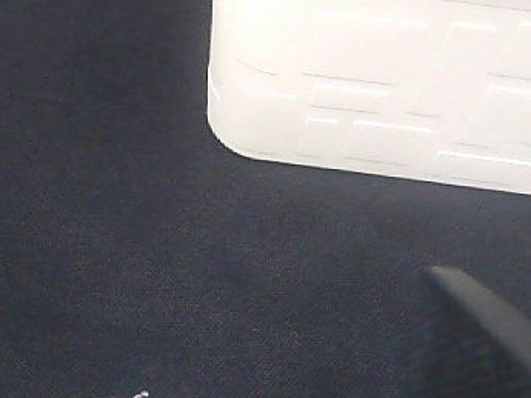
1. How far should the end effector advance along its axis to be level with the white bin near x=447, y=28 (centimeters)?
22.5 cm
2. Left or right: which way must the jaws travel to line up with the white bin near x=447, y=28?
right
